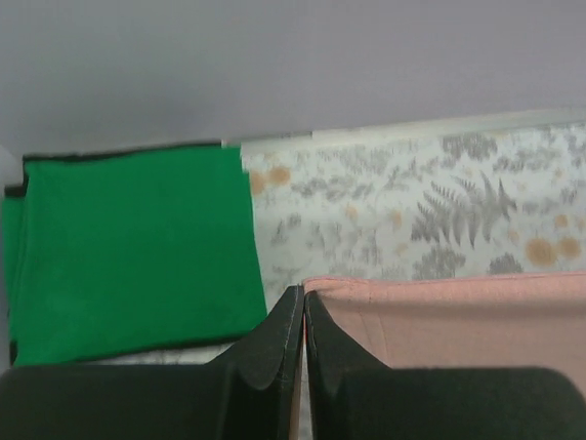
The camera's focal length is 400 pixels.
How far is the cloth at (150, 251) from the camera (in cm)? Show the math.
Actual size: about 24.4 cm
Edges: (6, 265), (253, 241)
Size in pixels = sqrt((253 - 6)^2 + (265 - 241)^2) = 248 px
Distance from the camera = focal length * actual size / size in pixels = 400 * 24.4 / 248 = 39.4 cm
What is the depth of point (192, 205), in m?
0.43
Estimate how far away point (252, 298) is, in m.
0.41
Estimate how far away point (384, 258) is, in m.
0.50
